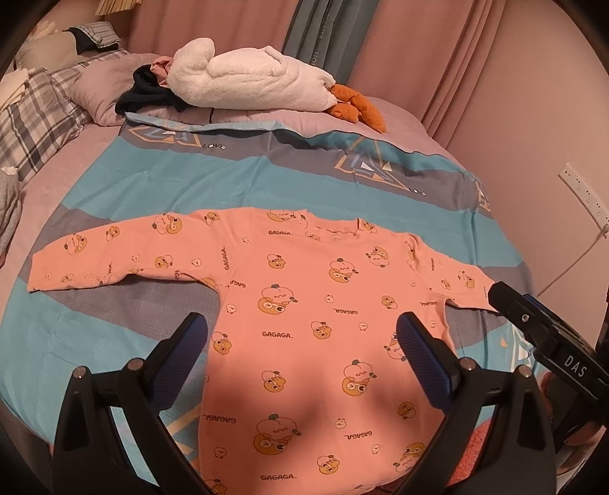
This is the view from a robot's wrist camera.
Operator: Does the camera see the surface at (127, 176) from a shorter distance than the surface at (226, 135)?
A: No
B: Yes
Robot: B: Yes
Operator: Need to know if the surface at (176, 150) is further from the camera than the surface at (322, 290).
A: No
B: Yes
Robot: B: Yes
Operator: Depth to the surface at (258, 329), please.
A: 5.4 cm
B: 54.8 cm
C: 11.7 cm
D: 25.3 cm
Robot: D: 25.3 cm
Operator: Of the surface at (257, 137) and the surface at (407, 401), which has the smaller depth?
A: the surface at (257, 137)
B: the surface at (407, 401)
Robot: B: the surface at (407, 401)
